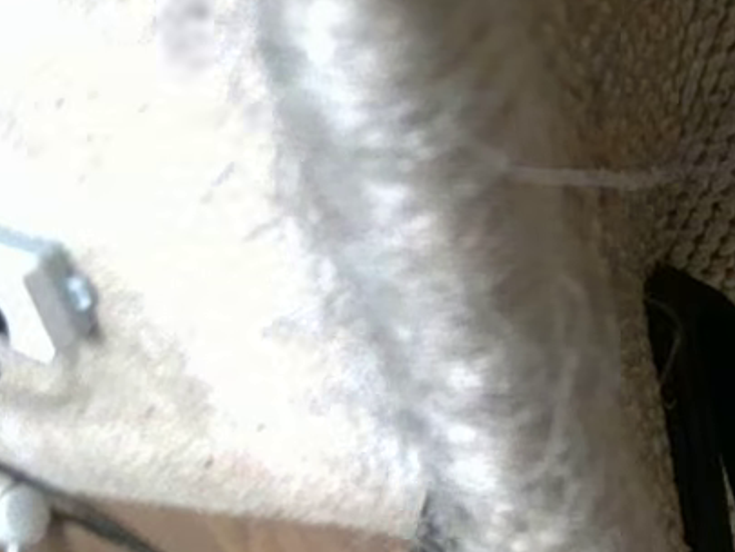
<question>What is the depth value of the point at (40, 522)? Reply in plain English.</question>
<answer>33.6 inches.</answer>
<question>What is the depth value of the point at (164, 244)? Reply in plain English.</question>
<answer>21.6 inches.</answer>
<question>What is the depth value of the point at (262, 393)? Reply in plain English.</question>
<answer>22.6 inches.</answer>
